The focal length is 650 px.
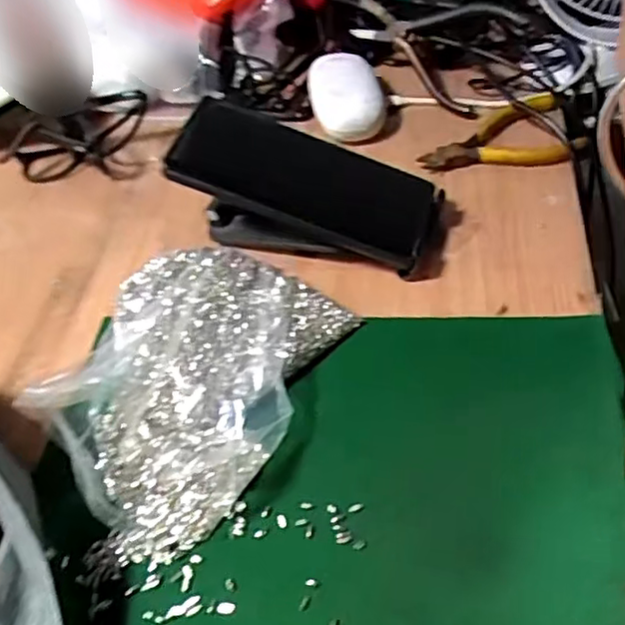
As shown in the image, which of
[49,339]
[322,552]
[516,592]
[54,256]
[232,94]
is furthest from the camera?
[232,94]

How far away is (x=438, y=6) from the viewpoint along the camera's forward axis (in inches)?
24.46

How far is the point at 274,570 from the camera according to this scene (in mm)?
300

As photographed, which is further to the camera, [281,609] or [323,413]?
[323,413]

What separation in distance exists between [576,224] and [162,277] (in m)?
0.269

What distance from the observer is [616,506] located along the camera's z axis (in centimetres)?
29.2

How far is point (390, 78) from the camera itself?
24.06 inches

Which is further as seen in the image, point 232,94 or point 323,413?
point 232,94

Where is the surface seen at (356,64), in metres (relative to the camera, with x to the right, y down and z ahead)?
(0.038, -0.202, 0.551)

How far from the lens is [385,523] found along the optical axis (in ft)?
1.005

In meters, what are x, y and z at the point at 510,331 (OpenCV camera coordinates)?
(0.117, 0.011, 0.375)

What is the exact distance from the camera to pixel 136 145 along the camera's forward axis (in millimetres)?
579

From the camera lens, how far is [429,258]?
16.66 inches

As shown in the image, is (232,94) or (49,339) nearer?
(49,339)

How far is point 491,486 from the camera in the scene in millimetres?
312

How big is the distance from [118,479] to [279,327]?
11.8 cm

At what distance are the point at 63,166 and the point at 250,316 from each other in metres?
0.267

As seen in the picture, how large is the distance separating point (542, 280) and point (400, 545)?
0.195 metres

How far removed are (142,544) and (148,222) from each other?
0.834 feet

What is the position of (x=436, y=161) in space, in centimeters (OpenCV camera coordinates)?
(9.3, -11.1, 48.6)

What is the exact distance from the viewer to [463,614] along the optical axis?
0.272 meters

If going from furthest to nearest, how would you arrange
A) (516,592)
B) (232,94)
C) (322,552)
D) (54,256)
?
1. (232,94)
2. (54,256)
3. (322,552)
4. (516,592)

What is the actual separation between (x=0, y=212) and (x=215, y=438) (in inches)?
11.90
